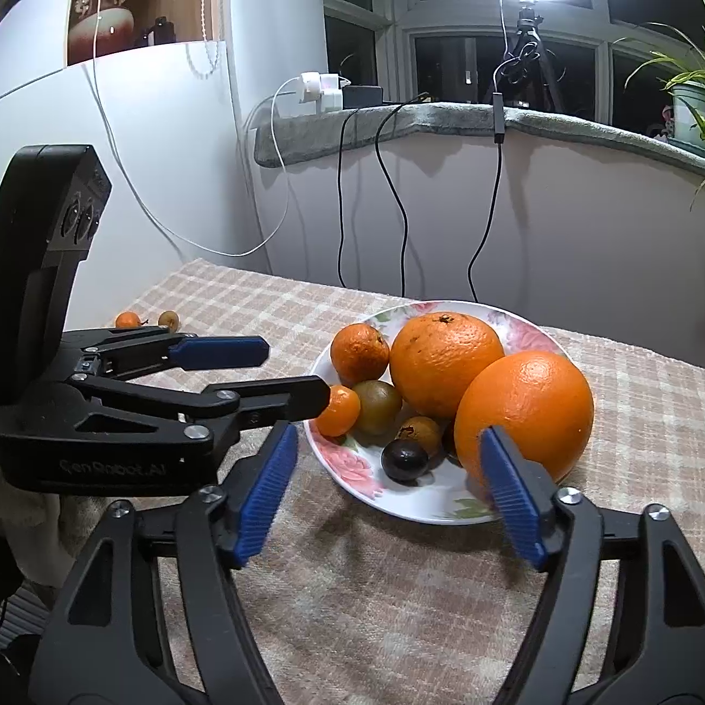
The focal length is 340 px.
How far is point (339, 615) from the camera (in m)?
0.119
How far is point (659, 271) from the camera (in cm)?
33.3
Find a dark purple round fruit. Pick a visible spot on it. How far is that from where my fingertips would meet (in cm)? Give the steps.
Where the fingertips would meet: at (389, 435), depth: about 12.9 cm
Dark purple round fruit: at (404, 460), depth: about 15.8 cm
Forward = object depth - fingertip depth = 15.8 - 12.9 = 2.9 cm
Right of the fingertips: about 0.7 cm
Down from the fingertips: about 2.1 cm
Straight-line distance = sqrt(forward^2 + right^2 + down^2) = sqrt(2.9^2 + 0.7^2 + 2.1^2) = 3.6 cm
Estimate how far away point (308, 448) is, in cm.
20.4
